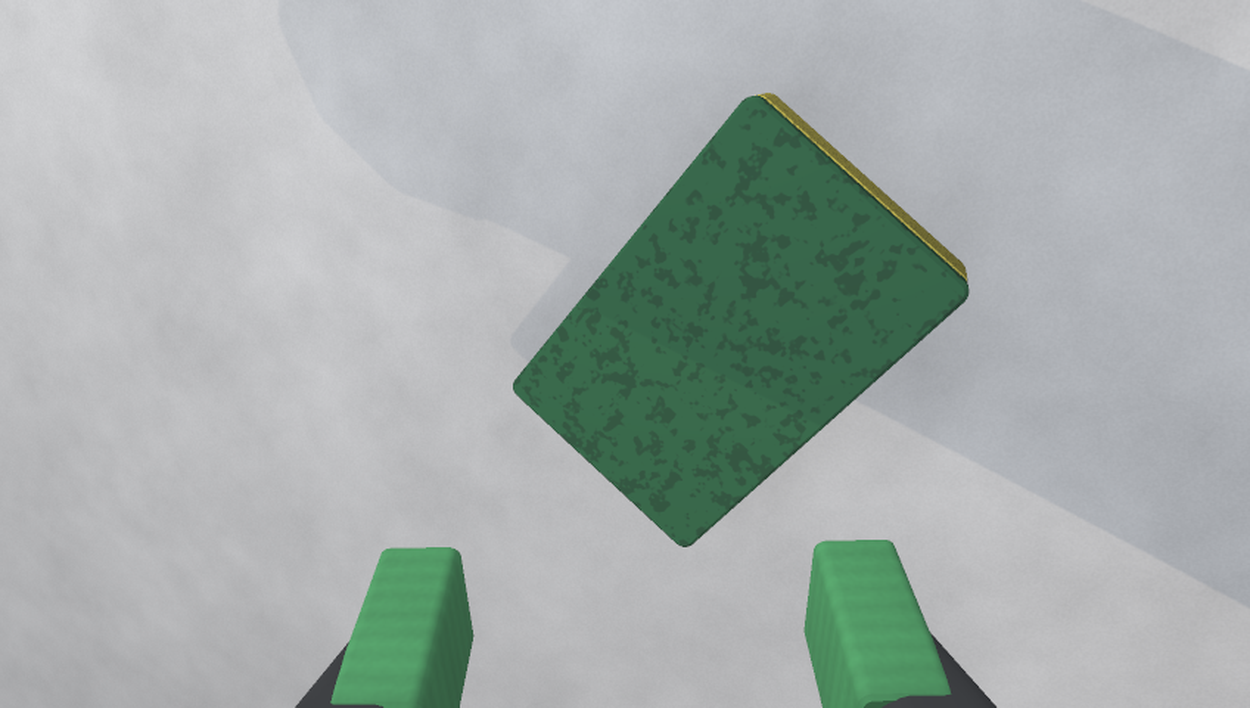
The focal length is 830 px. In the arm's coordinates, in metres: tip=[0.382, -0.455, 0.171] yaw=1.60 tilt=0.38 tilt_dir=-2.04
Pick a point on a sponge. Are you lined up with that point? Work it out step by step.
Sponge: at (739, 320)
Going straight down, the gripper lands at: (780, 334)
Offset right in the picture ≈ -0.012 m
Offset up in the picture ≈ 0.003 m
Picture right, in the arm's axes = (cos(yaw), sin(yaw)) = (cos(1.60), sin(1.60)) = (-0.029, 1.000)
Picture up, in the arm's axes = (-sin(yaw), cos(yaw)) = (-1.000, -0.029)
Move = offset right · picture right + offset up · picture up = -0.012 · (-0.029, 1.000) + 0.003 · (-1.000, -0.029) = (-0.003, -0.012) m
New position = tip + move = (0.382, -0.455) + (-0.003, -0.012) = (0.379, -0.467) m
Distance to move = √((-0.003)² + (-0.012)²) = 0.012 m
Lined up (within 0.02 m)? 0.012 < 0.02, so yes
